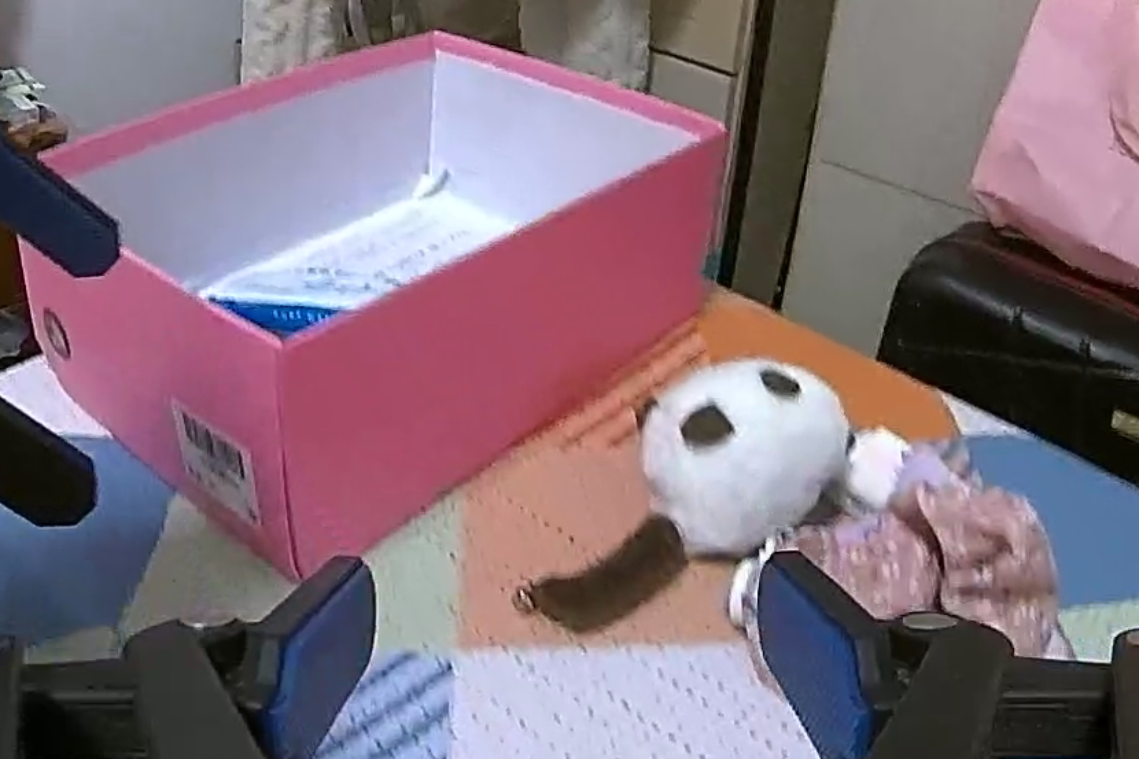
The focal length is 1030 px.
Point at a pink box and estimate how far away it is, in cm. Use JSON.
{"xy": [361, 358], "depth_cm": 33.8}
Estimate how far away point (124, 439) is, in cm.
41.5
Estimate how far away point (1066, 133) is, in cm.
87.4
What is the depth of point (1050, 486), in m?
0.450
